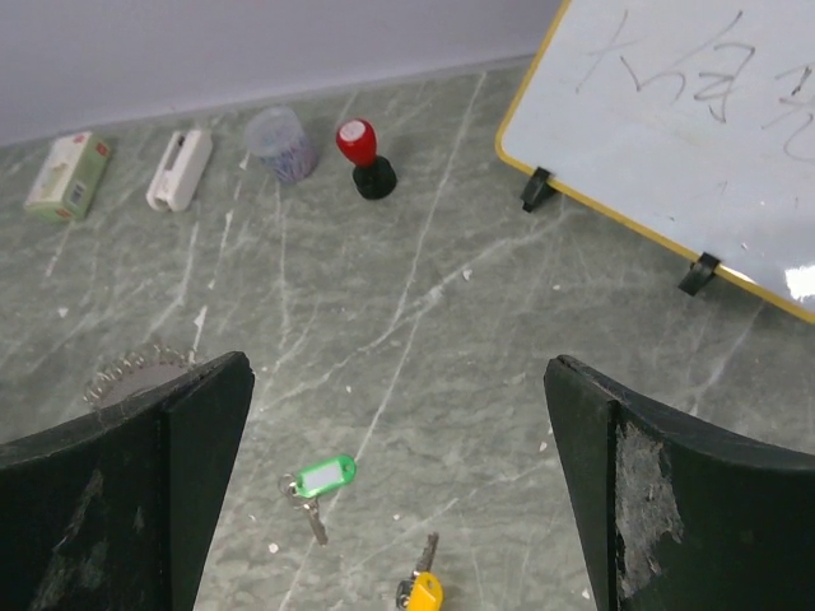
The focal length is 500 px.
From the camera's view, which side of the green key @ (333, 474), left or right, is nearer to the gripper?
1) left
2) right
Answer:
2)
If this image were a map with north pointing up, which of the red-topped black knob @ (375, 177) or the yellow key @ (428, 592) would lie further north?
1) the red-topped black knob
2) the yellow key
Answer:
1)
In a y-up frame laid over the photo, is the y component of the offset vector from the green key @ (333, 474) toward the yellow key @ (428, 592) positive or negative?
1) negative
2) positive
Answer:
1)
